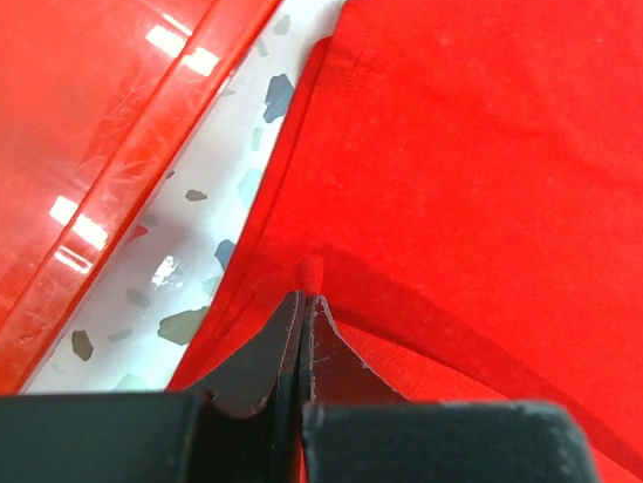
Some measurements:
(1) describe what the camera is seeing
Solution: A dark gripper is over folded red fabric on a speckled white surface, with a shiny red item at the upper left.
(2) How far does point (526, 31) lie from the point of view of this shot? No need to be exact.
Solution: 0.21 meters.
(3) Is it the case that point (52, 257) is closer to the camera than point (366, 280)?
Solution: Yep.
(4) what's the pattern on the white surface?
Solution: It has scattered irregular speckles, like terrazzo, mostly in grey and pale green.
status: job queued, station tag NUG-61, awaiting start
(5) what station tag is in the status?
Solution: NUG-61
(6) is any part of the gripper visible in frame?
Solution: Yes, at the bottom.
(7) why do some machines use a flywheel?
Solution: A flywheel stores rotational energy and smooths out changes in speed.
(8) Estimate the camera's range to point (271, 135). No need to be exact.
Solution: 0.20 meters.
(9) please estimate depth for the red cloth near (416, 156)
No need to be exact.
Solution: 0.21 meters.
